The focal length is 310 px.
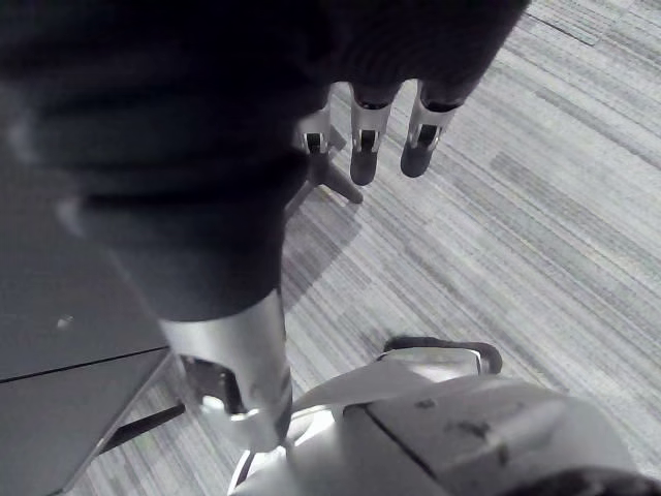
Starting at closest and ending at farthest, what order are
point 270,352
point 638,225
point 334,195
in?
point 270,352, point 638,225, point 334,195

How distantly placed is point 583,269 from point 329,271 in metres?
0.426

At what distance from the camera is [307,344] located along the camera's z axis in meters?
0.651

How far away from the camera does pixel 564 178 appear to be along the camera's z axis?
51.5cm

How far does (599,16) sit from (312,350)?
797 mm

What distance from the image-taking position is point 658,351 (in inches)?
17.41

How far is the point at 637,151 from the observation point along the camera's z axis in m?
0.480

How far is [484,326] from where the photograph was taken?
1.742 ft

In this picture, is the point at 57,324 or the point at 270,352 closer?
the point at 270,352

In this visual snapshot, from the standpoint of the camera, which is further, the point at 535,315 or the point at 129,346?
the point at 535,315

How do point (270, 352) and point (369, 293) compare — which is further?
point (369, 293)

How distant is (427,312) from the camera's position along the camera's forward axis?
0.568m

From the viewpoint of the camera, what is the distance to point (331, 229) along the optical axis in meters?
0.663

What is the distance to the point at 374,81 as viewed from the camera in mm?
67

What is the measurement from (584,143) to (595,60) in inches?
5.84

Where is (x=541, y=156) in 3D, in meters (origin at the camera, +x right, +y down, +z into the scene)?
(0.373, -0.178, 0.531)

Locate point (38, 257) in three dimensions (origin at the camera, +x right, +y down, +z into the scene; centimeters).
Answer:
(-21.0, -0.3, 23.1)

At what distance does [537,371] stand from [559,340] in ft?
0.195

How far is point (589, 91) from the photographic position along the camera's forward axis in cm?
51.5

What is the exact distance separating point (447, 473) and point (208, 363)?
2.56 inches

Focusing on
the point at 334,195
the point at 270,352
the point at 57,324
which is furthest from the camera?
the point at 334,195

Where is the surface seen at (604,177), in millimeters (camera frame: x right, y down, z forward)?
(449, -134, 493)

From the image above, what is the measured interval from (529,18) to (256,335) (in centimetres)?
78.9
